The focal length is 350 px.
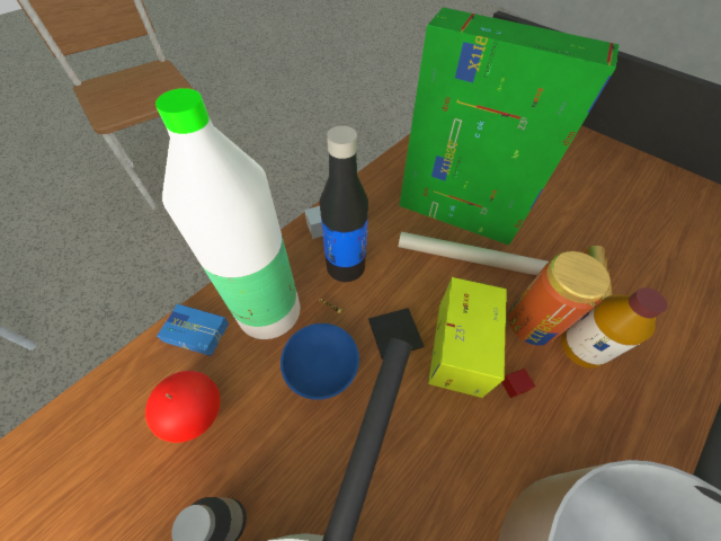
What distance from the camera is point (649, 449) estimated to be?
0.409 meters

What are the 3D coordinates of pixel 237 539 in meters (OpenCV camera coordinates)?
(-0.123, 0.267, 0.351)

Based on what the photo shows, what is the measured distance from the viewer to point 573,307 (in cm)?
38.4

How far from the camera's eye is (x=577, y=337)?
1.459 ft

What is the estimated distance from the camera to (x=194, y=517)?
29.0 cm

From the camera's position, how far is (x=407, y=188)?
0.576m

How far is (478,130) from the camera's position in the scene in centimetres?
44.8

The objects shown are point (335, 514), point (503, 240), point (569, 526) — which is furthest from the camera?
point (503, 240)

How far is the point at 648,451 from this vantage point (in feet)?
1.338

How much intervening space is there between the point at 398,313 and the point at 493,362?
149 mm

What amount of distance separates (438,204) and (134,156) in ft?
6.861

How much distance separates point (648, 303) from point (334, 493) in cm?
38.6

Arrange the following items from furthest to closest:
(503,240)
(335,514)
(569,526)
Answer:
(503,240)
(569,526)
(335,514)

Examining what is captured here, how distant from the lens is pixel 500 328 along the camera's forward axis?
406 mm

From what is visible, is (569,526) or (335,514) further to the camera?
(569,526)

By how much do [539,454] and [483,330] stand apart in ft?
0.510

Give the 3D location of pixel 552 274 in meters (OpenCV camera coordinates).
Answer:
(0.211, 0.004, 0.387)

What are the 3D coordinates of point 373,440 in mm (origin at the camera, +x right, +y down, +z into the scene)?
(11, 140, 292)

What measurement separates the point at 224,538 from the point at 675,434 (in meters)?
0.506

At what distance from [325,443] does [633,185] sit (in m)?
0.701

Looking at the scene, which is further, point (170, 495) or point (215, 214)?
point (170, 495)

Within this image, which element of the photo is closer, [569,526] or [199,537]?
[199,537]

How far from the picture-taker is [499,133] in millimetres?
439
